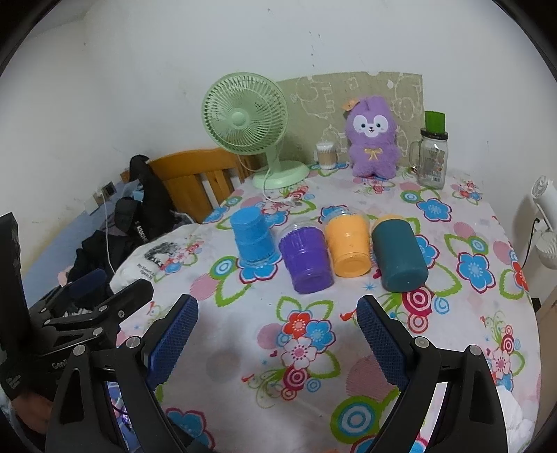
Which is the far one, the blue cup at pixel [253, 239] or the spot at pixel [313, 295]?

I think the blue cup at pixel [253, 239].

Using depth, how far is the purple cup at pixel [307, 262] from the blue cup at pixel [253, 239]? No need to be exact.

Straight line: 4 in.

In this picture, how far from the camera is the spot at pixel [342, 261]? No need to be exact.

Looks like 11 in.

